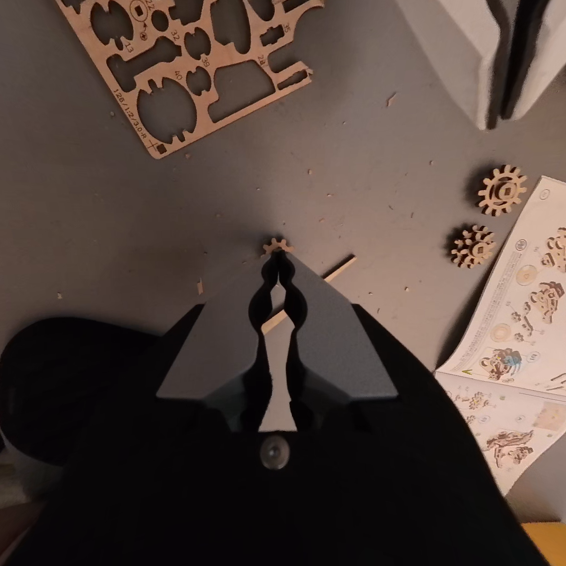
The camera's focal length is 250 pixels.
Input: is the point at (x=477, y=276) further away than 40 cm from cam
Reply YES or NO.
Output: NO.
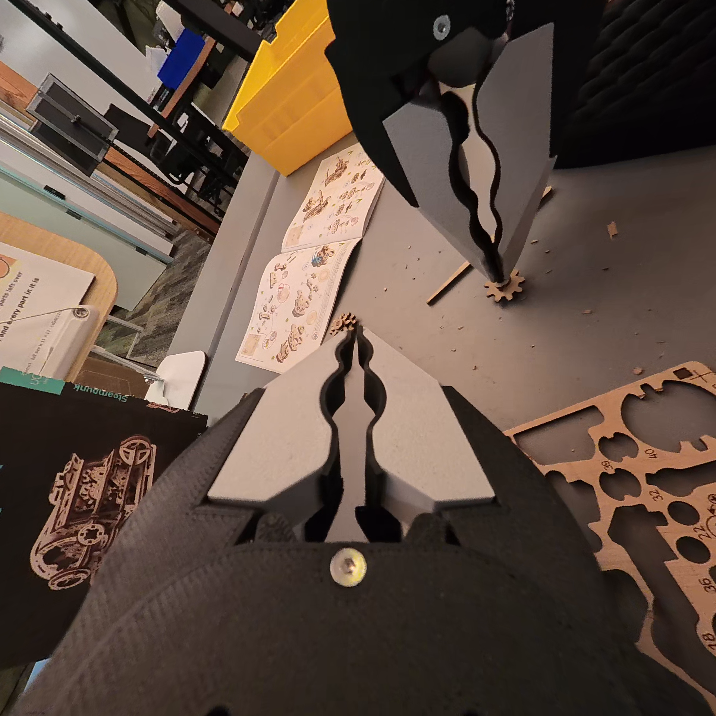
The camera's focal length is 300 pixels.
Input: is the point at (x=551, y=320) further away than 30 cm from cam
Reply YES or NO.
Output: NO.
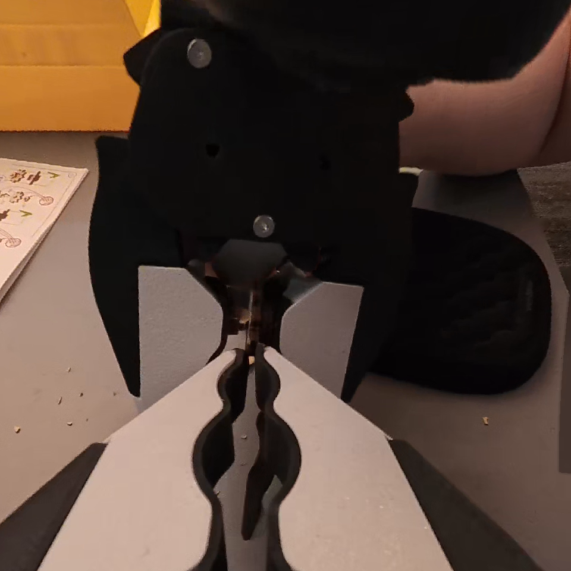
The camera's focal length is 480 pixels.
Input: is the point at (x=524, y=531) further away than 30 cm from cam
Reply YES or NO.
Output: NO.
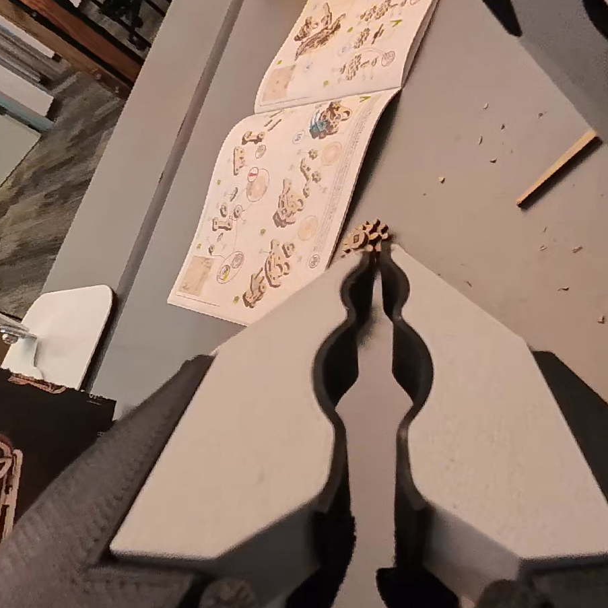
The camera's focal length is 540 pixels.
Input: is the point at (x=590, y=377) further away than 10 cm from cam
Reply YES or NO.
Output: YES.
